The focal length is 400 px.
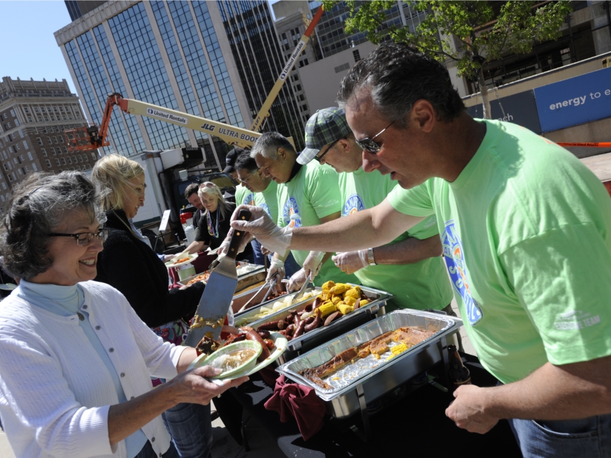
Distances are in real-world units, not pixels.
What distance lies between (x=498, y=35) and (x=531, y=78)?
5.46m

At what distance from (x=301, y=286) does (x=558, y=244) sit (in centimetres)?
259

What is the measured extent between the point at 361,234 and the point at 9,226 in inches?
61.7

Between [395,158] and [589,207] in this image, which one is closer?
[589,207]

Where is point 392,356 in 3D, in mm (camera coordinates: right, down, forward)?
(447, 654, 2057)

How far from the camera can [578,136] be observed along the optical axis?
44.4 feet

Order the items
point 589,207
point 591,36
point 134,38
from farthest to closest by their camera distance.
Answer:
point 134,38 → point 591,36 → point 589,207

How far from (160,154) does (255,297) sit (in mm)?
12080

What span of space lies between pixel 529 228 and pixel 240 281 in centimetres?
342

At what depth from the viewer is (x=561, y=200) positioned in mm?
912

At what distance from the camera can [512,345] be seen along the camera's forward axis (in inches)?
47.1

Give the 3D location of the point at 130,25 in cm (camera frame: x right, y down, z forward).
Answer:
(-3465, -4025, 7779)

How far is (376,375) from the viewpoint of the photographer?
71.6 inches

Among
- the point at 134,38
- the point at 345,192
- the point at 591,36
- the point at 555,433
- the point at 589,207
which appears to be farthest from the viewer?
the point at 134,38

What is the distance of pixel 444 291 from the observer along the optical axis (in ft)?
8.35

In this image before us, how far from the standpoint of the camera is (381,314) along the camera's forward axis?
2511 mm

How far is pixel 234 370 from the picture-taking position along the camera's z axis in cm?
153

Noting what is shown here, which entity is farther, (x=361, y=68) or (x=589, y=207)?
(x=361, y=68)

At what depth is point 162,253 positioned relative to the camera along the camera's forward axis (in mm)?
8512

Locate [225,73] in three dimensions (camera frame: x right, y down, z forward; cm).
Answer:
(-1488, -2892, 7353)

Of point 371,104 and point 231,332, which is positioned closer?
point 371,104

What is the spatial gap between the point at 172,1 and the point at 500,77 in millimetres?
71161

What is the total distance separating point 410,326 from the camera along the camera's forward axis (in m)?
2.33
